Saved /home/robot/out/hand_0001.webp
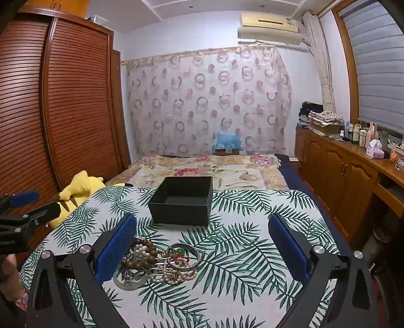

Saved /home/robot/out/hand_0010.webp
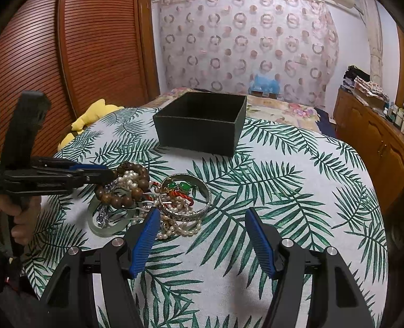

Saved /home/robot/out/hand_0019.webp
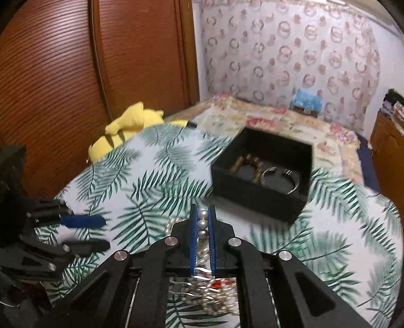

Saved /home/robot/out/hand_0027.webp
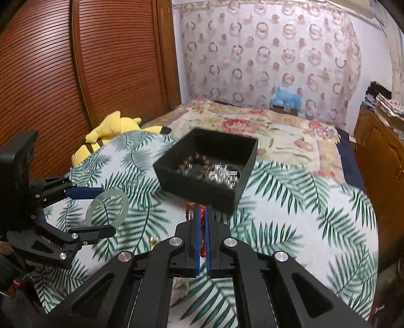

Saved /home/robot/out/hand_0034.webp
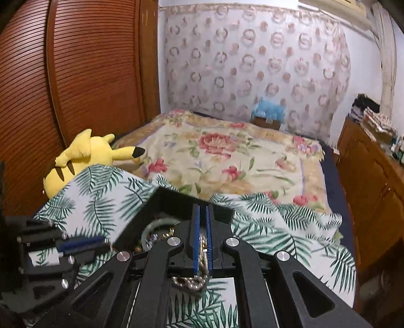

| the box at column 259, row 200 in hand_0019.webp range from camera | 0.2 m |
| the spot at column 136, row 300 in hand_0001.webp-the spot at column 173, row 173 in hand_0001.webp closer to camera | the spot at column 136, row 300 in hand_0001.webp |
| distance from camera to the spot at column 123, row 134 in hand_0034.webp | 1.0 m |
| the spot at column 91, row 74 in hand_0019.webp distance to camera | 0.6 m |
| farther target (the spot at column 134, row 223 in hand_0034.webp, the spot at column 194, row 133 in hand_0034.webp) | the spot at column 194, row 133 in hand_0034.webp |
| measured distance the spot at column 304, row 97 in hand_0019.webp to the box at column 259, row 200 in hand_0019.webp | 1.9 m |
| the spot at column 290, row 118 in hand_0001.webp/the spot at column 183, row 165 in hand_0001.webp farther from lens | the spot at column 290, row 118 in hand_0001.webp |
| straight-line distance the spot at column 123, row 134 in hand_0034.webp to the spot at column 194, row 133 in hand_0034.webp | 0.5 m |
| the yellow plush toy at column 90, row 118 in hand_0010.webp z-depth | 0.6 m |
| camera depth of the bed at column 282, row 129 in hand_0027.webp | 1.0 m |
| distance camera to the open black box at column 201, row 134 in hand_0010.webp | 0.2 m |
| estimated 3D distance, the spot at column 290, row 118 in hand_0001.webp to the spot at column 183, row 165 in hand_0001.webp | 1.6 m |
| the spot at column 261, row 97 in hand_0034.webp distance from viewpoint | 1.7 m |
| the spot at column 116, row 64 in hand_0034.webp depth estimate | 0.9 m |
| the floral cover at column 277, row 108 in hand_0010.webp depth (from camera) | 1.1 m |
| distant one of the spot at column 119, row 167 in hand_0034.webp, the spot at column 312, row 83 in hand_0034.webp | the spot at column 312, row 83 in hand_0034.webp |
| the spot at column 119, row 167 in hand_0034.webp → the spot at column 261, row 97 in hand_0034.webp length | 1.7 m |
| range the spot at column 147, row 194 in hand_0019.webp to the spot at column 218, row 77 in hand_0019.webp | 2.2 m |
